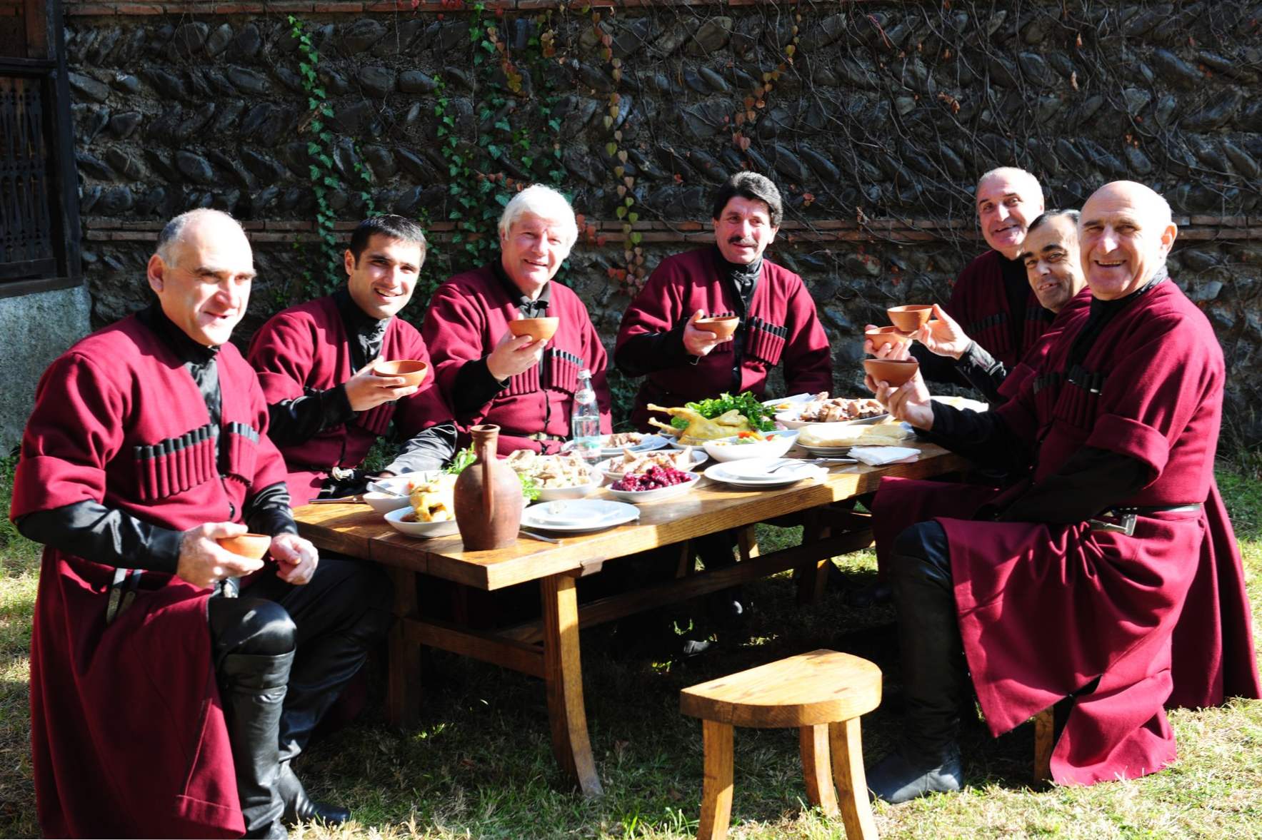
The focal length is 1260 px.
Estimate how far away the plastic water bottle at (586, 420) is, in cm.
459.8
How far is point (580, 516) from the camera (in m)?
3.58
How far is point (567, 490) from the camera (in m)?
3.74
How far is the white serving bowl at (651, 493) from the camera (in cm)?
377.9
